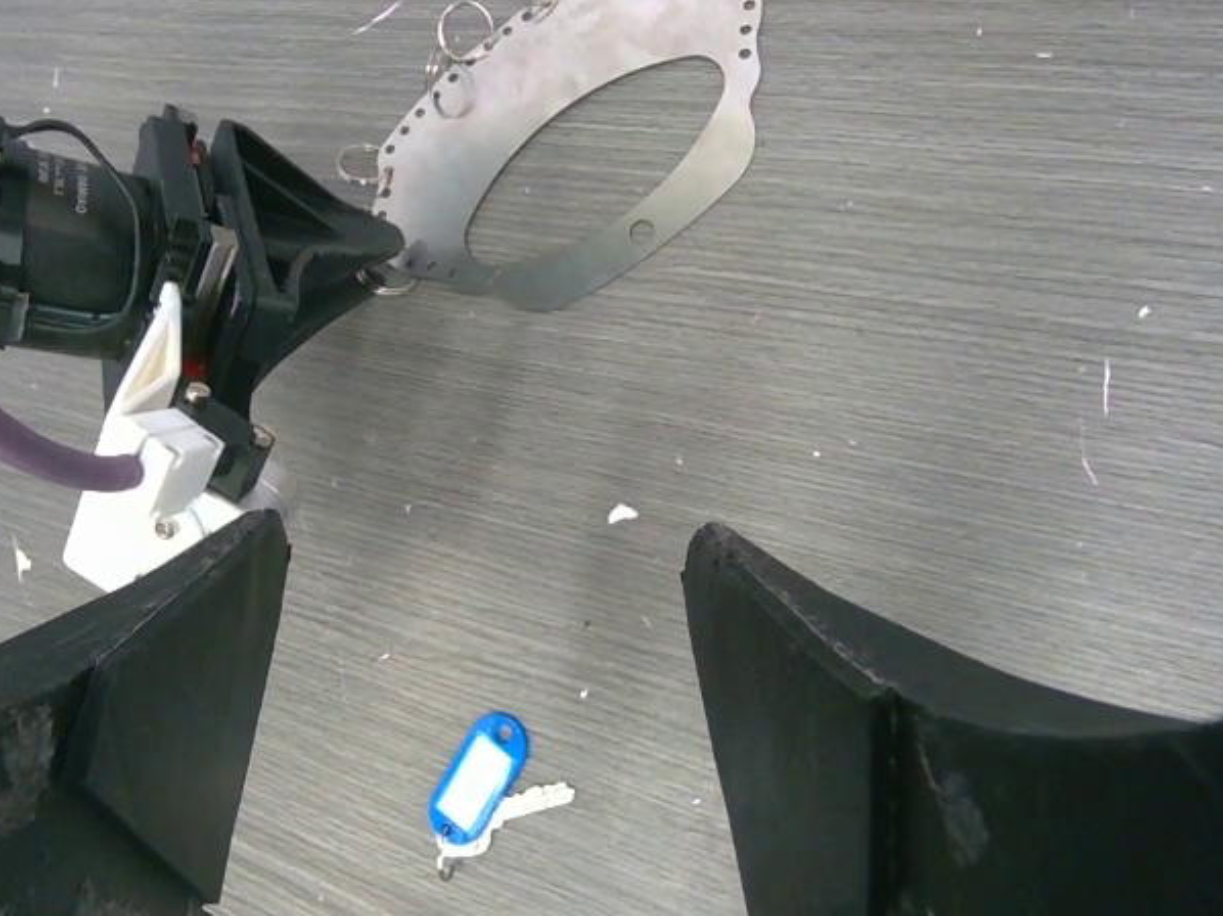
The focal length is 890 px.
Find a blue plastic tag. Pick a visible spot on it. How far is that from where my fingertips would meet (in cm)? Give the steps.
Where the fingertips would meet: at (480, 543), depth ≈ 14.9 cm
Blue plastic tag: at (487, 761), depth ≈ 30.9 cm
Forward = object depth - fingertip depth = 30.9 - 14.9 = 16.0 cm
Right of the fingertips ≈ -0.1 cm
Down from the fingertips ≈ 9.6 cm
Total distance = √(forward² + right² + down²) = √(16.0² + (-0.1)² + 9.6²) = 18.7 cm
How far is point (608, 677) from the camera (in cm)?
30.3
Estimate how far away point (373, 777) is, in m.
0.33
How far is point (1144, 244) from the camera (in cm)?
26.7
